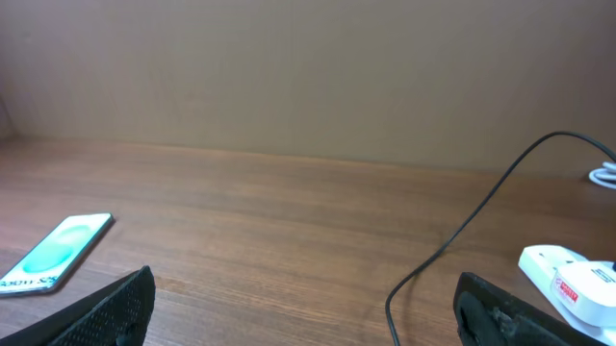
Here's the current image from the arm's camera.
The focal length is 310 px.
Relative to the camera, the white adapter at (x=546, y=259) sits at a depth of 32.1 centimeters.
The along-axis distance from the fingertips to the phone at (x=37, y=274) works out to 19.7 centimeters.
In the photo, the phone at (x=37, y=274) is found to the left of the gripper.
